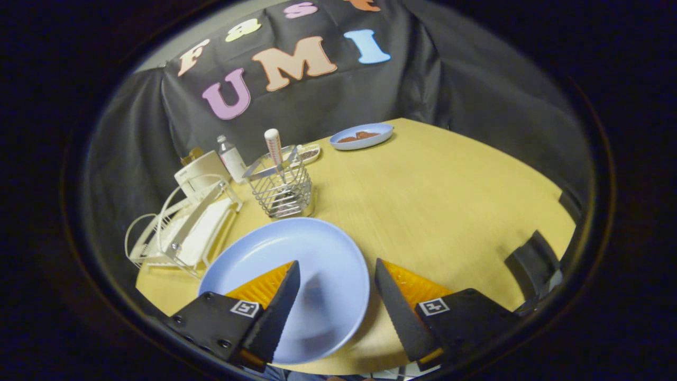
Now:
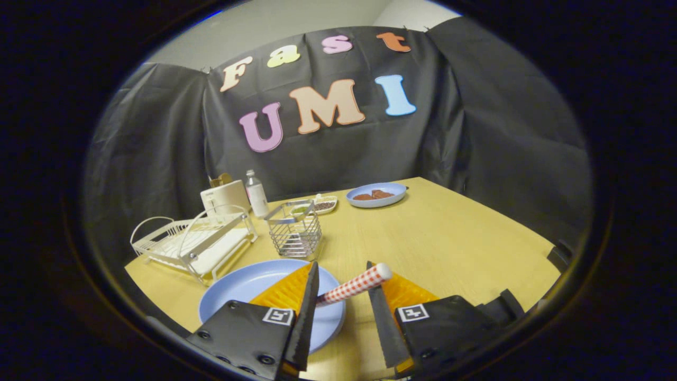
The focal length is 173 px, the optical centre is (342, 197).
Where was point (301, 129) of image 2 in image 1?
[270, 87]
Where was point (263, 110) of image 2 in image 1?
[226, 78]
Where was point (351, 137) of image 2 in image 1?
[324, 87]
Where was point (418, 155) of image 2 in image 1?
[398, 98]
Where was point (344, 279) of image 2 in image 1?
[351, 230]
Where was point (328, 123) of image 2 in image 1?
[297, 76]
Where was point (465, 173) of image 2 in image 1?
[447, 116]
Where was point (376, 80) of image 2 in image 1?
[346, 35]
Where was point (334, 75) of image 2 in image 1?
[299, 35]
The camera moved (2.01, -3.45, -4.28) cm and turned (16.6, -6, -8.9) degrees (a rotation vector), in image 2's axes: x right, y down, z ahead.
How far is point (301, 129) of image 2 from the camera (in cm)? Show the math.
Same point in image 1: (270, 87)
Lens distortion: too large to triangulate
Depth ≈ 86.6 cm
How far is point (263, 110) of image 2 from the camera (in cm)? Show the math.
Same point in image 1: (226, 78)
Lens distortion: too large to triangulate
Depth ≈ 83.4 cm
